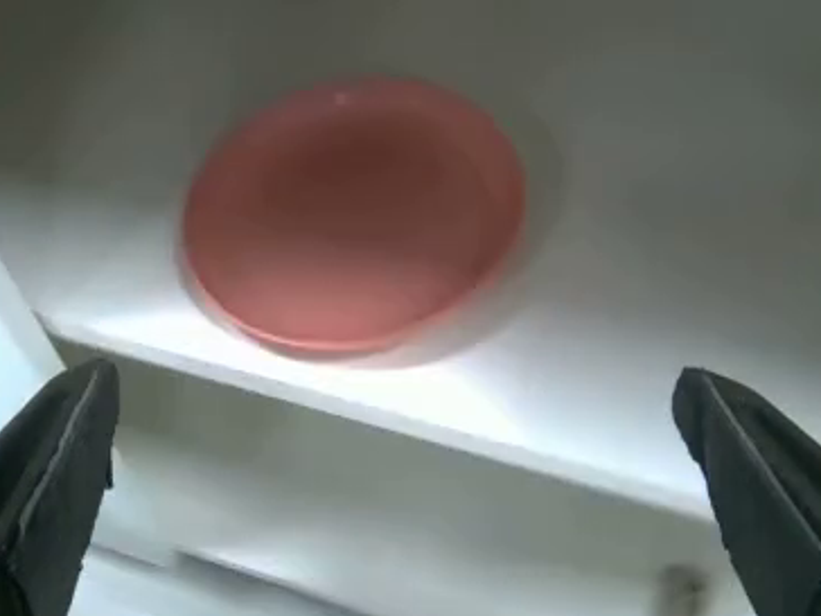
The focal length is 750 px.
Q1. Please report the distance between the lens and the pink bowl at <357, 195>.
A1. approx. 38.6 centimetres

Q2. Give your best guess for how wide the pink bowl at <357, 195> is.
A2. approx. 16.9 centimetres

